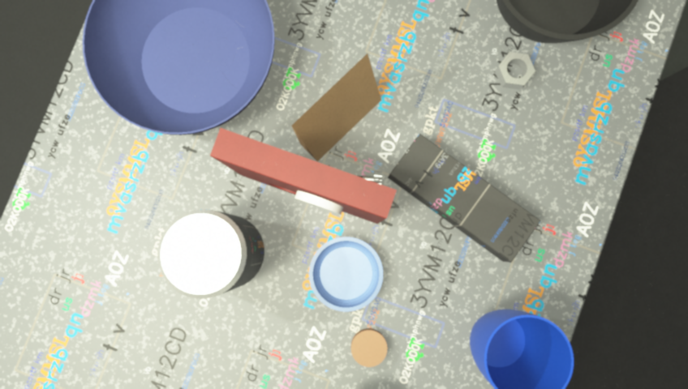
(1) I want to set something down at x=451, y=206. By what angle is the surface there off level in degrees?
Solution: approx. 0°
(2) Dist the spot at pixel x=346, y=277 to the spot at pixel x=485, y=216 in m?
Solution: approx. 0.15 metres
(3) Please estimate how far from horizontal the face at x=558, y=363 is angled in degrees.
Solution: approx. 89°
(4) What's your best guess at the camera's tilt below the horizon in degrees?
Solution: approx. 85°
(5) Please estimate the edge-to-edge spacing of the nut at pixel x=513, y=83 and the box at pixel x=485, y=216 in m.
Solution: approx. 0.10 metres
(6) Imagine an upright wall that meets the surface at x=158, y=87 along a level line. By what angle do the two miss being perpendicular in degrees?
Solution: approx. 0°
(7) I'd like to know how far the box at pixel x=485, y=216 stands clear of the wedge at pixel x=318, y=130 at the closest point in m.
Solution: approx. 0.05 metres
